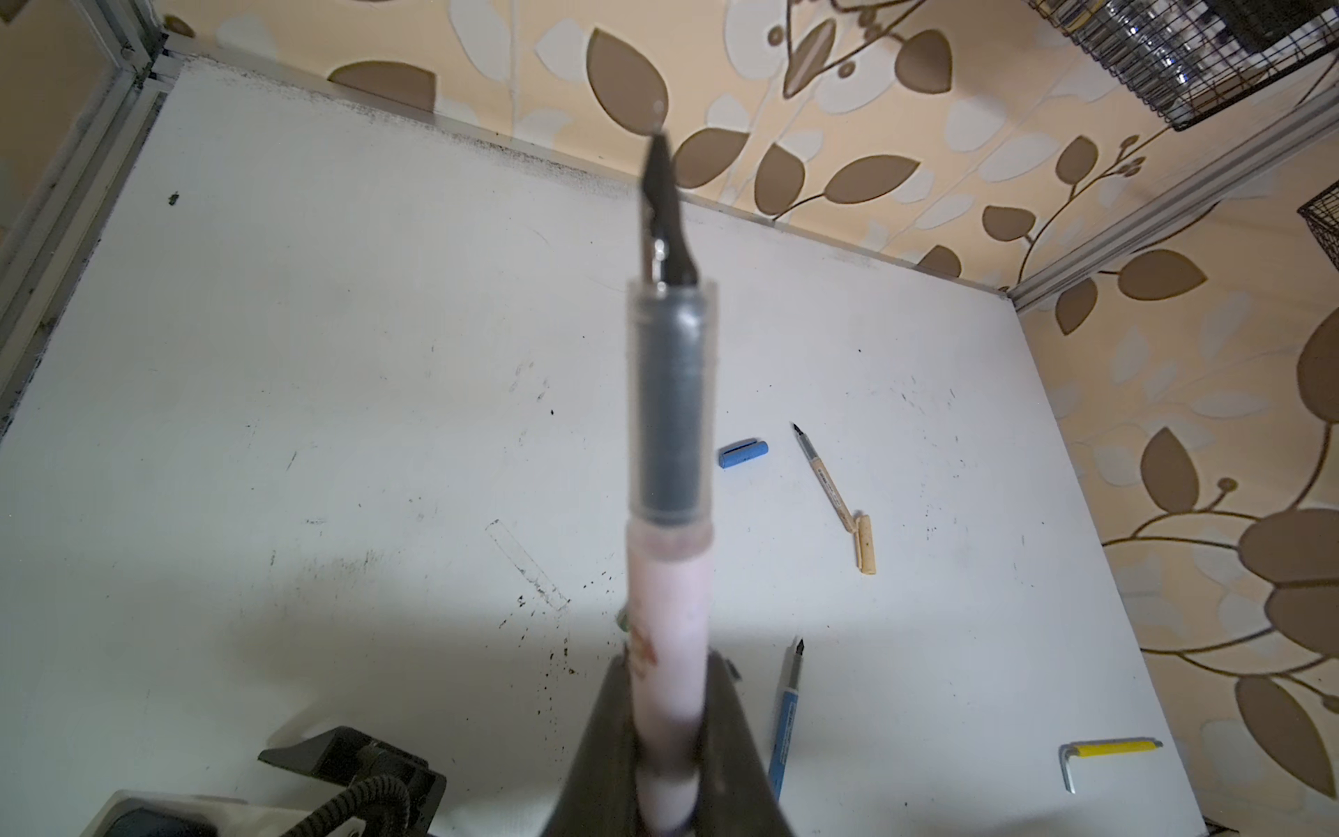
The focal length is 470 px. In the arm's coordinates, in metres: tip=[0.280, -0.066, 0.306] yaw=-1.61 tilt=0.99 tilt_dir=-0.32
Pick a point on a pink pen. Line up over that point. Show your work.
Pink pen: pixel (670, 579)
Where the gripper would land: (504, 677)
Offset right in the picture ≈ -0.015 m (measured in the arm's xy plane; from this camera angle, the point appears right of the landing spot)
Offset up in the picture ≈ 0.013 m
Picture right, in the arm's axes = (cos(yaw), sin(yaw)) = (cos(-1.61), sin(-1.61)) = (-0.039, -0.999)
Picture up, in the arm's axes = (-sin(yaw), cos(yaw)) = (0.999, -0.039)
Move = offset right × picture right + offset up × picture up = -0.015 × (-0.039, -0.999) + 0.013 × (0.999, -0.039) = (0.014, 0.014) m
Goal = tip + move = (0.280, -0.066) + (0.014, 0.014) = (0.294, -0.052) m
Length of the move = √(0.014² + 0.014²) = 0.01980 m
Lined up before moving (within 0.02 m)? 0.01980 < 0.02, so yes
